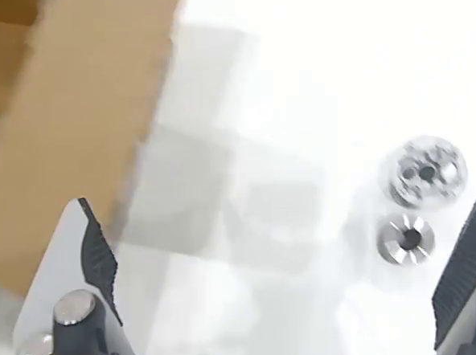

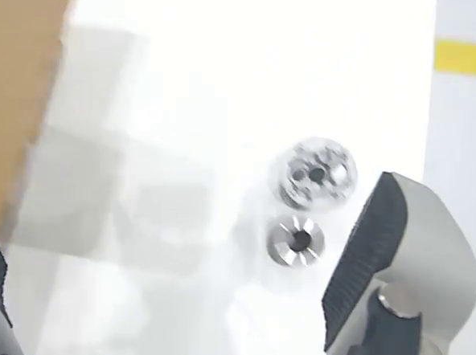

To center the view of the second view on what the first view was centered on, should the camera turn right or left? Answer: Left
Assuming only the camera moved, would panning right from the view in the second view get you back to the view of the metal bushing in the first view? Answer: No
